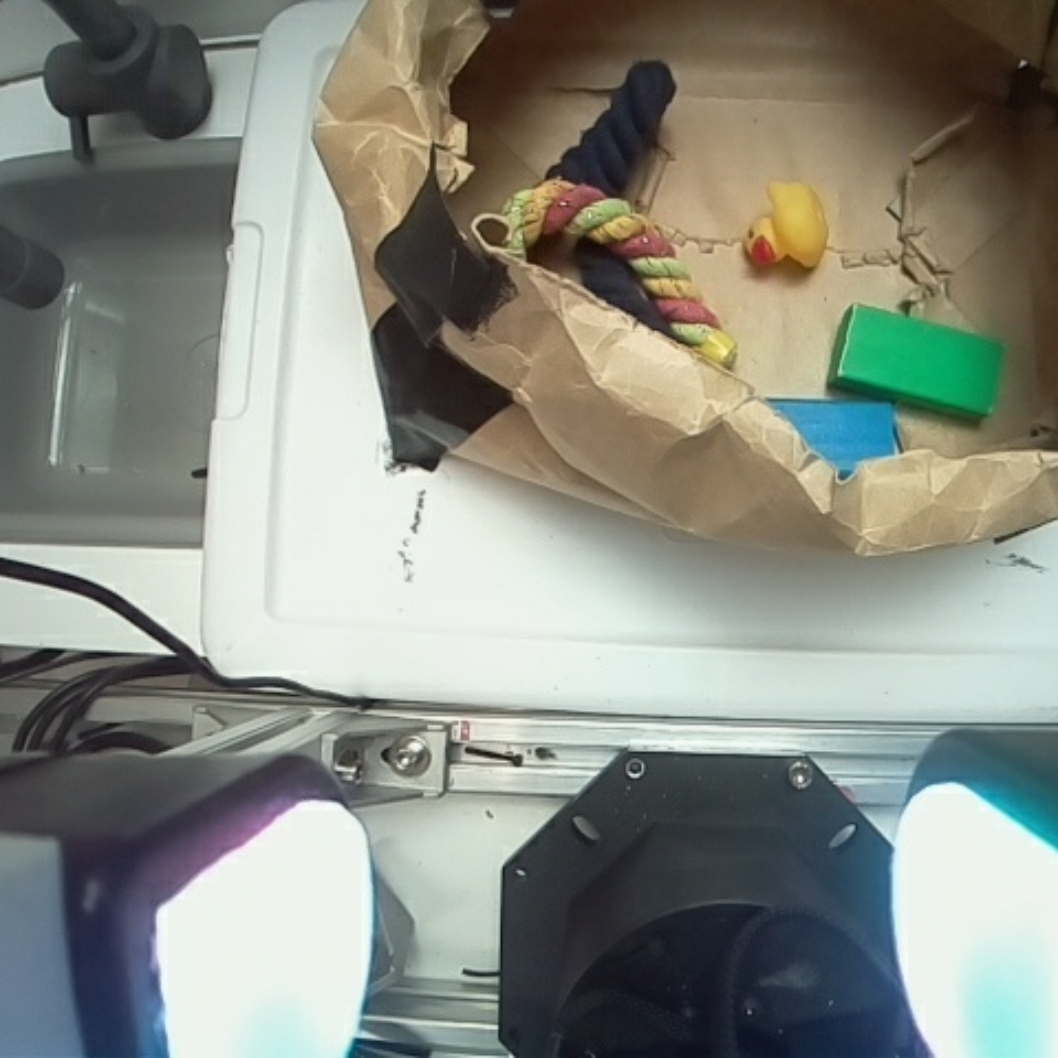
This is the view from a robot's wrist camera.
- Jaw opening for the green block near x=920, y=362? I need it in centimeters. Tell me briefly.
- Probably around 3 centimeters.
- The grey sink vs the green block near x=920, y=362, which is nearer the lens? Tell me briefly.
- That would be the green block.
- the depth at the blue block near x=838, y=424? I need it in centimeters. Tell me briefly.
- I'd estimate 27 centimeters.
- Estimate, in the real 3D scene, the distance from the duck near x=785, y=223 to the blue block near x=838, y=424. I need it in centimeters. Tell me briefly.
- Roughly 8 centimeters in a straight line.
